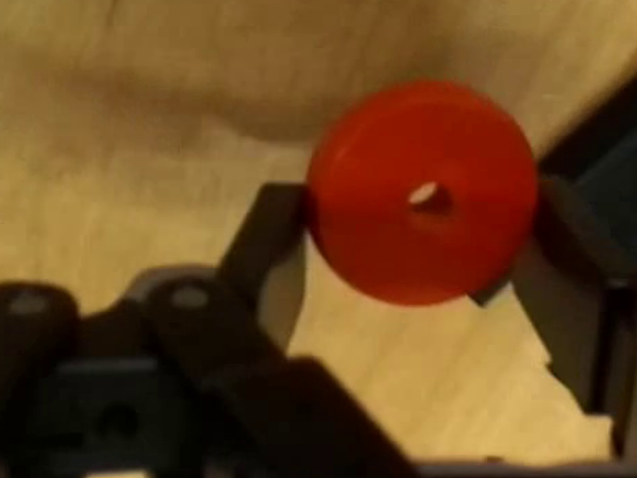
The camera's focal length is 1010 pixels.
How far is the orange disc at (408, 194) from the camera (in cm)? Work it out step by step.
True span ≈ 3.5 cm
Opposite edges: (311, 201), (537, 185)
Span in the image = √((537 - 311)² + (201 - 185)²) = 227 px
Depth = focal length · true span / span in the image = 1010 · 3.5 / 227 = 15.6 cm
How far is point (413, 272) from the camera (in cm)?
15.8
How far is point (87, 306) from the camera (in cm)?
21.4
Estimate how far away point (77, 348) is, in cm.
11.4
